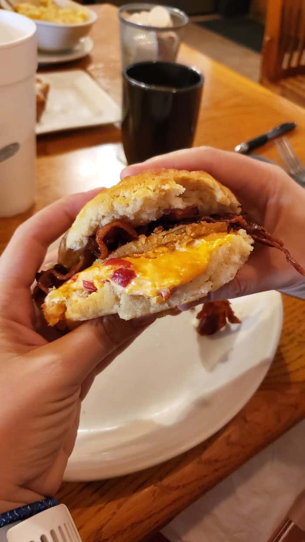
Looking through the camera, the white ceramic plate @ <174, 389> is about 52 cm away.
The true width of the black coffee mug @ <158, 108> is 8 cm.
